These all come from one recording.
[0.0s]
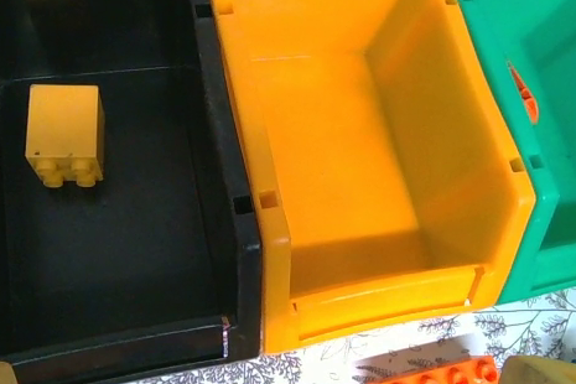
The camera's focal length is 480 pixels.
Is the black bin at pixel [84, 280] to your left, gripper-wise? Yes
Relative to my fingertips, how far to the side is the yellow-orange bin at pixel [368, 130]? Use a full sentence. The side-to-side move that centers the gripper on the yellow-orange bin at pixel [368, 130] is 70mm right.
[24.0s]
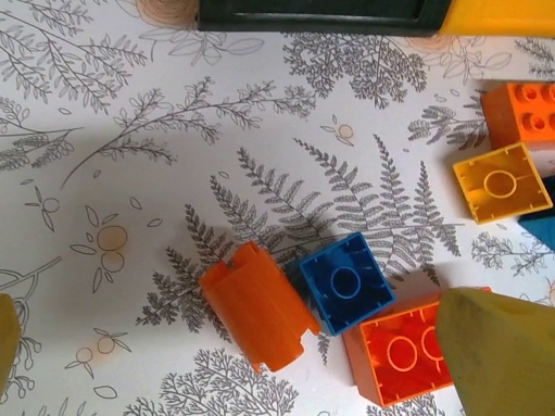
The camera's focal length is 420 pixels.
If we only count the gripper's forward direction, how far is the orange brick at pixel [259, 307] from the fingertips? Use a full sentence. Looking down the gripper's axis, the fingertips are behind the orange brick at pixel [259, 307] by 49mm.
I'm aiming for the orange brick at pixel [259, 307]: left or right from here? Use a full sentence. To line up with the orange brick at pixel [259, 307], the gripper must shift right.
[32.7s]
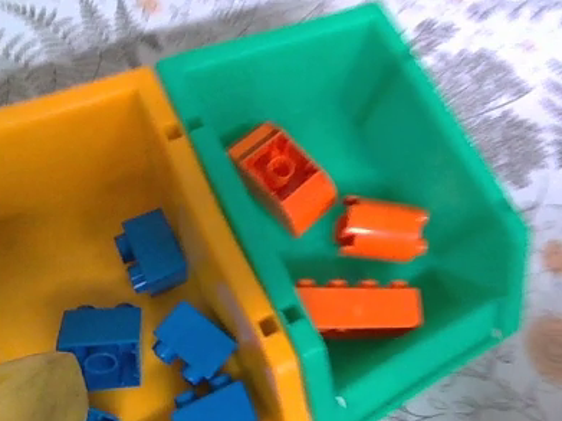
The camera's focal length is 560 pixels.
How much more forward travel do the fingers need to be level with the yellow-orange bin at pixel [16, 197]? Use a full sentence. Ignoring sideways offset, the yellow-orange bin at pixel [16, 197] is ahead of the fingertips along the approach axis by 157mm.
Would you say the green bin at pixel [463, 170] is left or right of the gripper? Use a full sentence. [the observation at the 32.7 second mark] To line up with the green bin at pixel [463, 170], the gripper must shift right.
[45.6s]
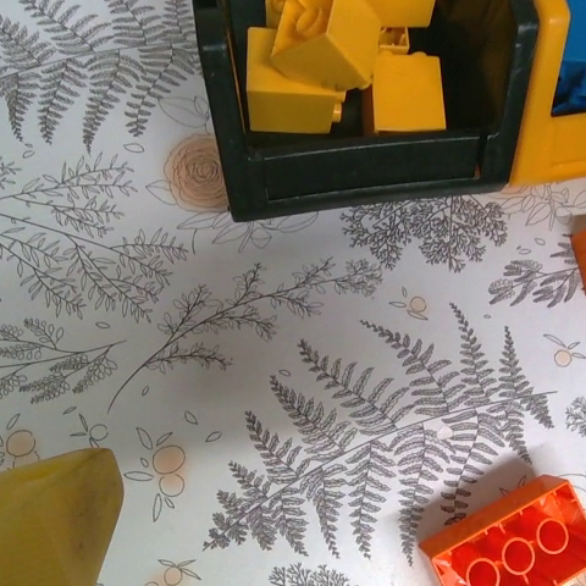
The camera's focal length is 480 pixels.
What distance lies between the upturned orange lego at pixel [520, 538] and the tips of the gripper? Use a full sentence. The distance from the fingertips to the upturned orange lego at pixel [520, 538] is 126mm.
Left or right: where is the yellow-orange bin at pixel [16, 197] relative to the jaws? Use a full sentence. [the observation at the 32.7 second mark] Horizontally, the yellow-orange bin at pixel [16, 197] is offset from the gripper to the left.
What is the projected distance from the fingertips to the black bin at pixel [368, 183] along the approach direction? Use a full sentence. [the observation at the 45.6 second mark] Along the tool axis, the black bin at pixel [368, 183] sits beyond the tool tip by 125mm.
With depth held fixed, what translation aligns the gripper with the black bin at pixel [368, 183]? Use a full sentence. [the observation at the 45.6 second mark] To line the gripper up with the black bin at pixel [368, 183], it should move 6mm right and 27mm up.
